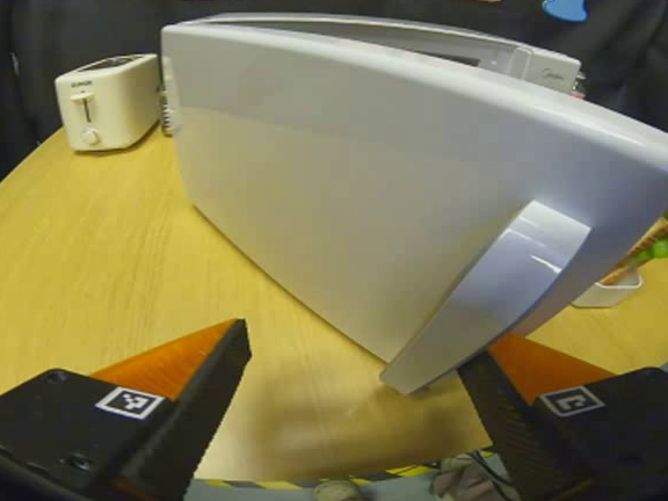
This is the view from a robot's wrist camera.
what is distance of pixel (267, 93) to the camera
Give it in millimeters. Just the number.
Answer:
163
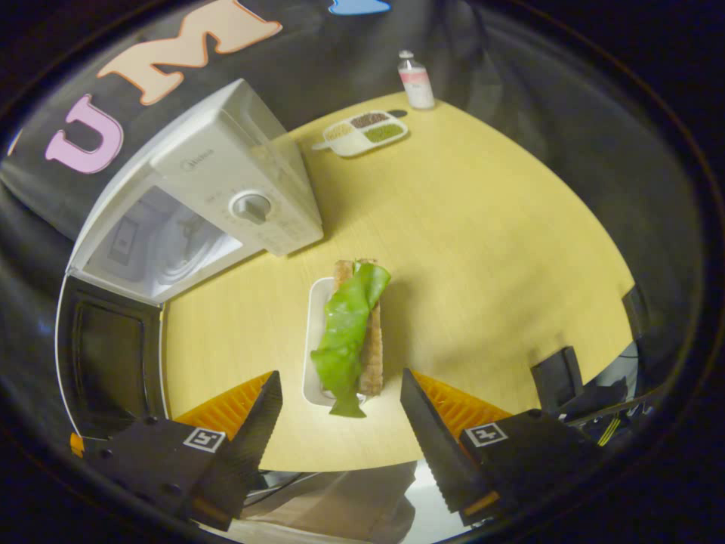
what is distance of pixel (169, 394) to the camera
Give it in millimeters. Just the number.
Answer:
322
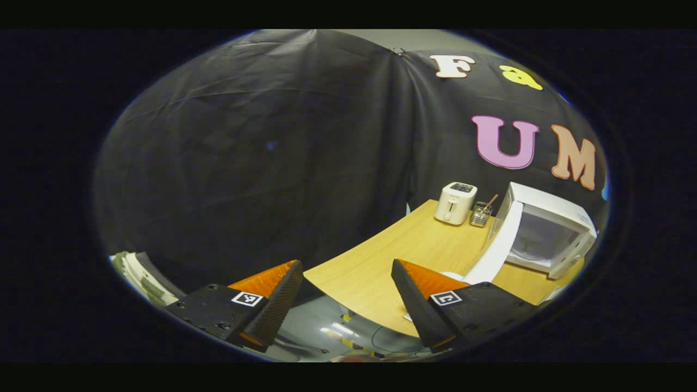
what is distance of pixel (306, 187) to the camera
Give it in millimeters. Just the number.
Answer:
571
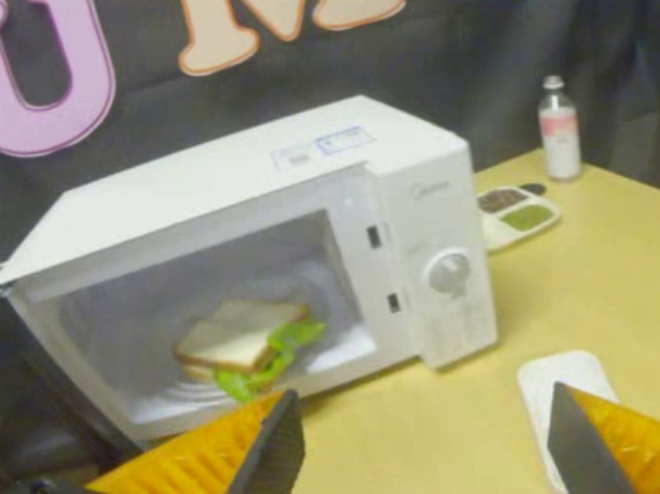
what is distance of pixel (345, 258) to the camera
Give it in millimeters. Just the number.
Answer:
419
